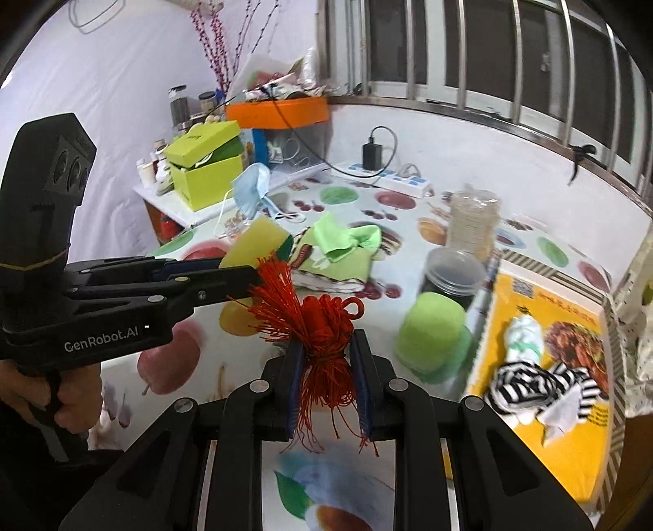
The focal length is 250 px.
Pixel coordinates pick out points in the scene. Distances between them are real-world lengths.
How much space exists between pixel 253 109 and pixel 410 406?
2.318 feet

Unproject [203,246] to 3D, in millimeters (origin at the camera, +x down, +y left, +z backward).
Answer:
(-44, 196, -370)

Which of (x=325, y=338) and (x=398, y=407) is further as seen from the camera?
(x=325, y=338)

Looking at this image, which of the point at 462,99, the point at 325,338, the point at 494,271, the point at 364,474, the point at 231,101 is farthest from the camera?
the point at 231,101

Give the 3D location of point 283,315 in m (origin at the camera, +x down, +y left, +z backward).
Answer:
(0.020, 0.020, -0.121)

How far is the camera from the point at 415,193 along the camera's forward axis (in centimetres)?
52.0

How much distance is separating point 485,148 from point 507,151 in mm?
56

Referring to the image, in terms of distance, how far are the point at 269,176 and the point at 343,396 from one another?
386 mm

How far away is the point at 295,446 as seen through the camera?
0.165 meters

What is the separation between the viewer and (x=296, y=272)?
30.5 centimetres

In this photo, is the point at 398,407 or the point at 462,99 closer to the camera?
the point at 398,407

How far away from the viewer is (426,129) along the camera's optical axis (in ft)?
1.728

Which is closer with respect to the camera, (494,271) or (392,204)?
(494,271)

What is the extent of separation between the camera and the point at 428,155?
56.2 cm

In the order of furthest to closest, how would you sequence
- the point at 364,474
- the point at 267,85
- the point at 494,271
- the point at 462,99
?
the point at 267,85 → the point at 462,99 → the point at 494,271 → the point at 364,474

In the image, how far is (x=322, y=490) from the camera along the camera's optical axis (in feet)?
0.444

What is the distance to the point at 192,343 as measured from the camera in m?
0.243

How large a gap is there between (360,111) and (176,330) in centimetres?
69.9

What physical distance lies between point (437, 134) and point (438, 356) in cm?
56.6

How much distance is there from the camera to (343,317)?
0.120 metres

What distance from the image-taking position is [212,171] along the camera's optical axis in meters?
0.490

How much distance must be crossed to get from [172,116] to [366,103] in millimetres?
839

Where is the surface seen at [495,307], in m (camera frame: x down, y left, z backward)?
(0.042, -0.216, -0.263)
